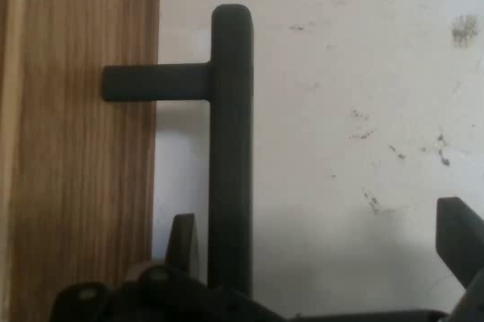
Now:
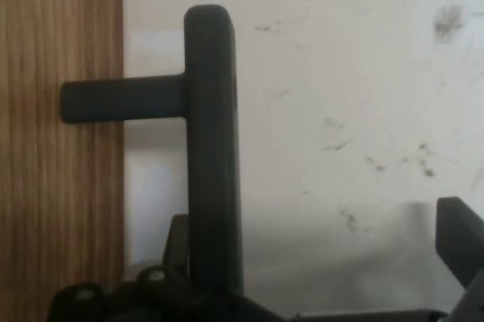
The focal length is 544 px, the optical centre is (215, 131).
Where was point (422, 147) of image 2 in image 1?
[439, 139]
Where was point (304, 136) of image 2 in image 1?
[332, 126]
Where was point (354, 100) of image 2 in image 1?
[378, 95]
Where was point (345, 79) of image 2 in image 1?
[371, 76]
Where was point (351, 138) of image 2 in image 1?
[375, 129]
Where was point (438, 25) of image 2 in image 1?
[455, 32]
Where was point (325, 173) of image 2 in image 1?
[350, 160]
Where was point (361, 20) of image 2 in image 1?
[387, 24]
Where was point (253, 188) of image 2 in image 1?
[283, 172]
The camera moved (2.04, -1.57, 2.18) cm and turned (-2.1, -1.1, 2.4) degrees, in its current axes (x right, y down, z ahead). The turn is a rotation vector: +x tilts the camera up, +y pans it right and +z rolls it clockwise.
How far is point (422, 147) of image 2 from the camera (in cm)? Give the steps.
In image 1: (439, 139)
Lens distortion: small
Corrected for the turn = (439, 139) rotated by (2.1, 1.1, -2.4) degrees = (451, 109)
Disparity in y = 109 - 147 = -38 px
Pixels from centre = 109 - 131 = -22 px
Depth = (focal length * move down - pixels from centre * move ahead) / disparity = (544 * (-1.57) - (-22) * 2.18) / (-38) = (-854.08 - (-47.96)) / (-38) = -806.12 / (-38) = 21.2 cm
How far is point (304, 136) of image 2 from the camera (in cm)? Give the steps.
In image 1: (332, 126)
Lens distortion: small
Corrected for the turn = (332, 126) rotated by (2.1, 1.1, -2.4) degrees = (342, 101)
Disparity in x = 342 - 304 = 38 px
Pixels from centre = 342 - 215 = 127 px
Depth = (focal length * move right - pixels from centre * move ahead) / disparity = (544 * 2.04 - 127 * 2.18) / 38 = (1109.76 - 276.86) / 38 = 832.9 / 38 = 21.9 cm
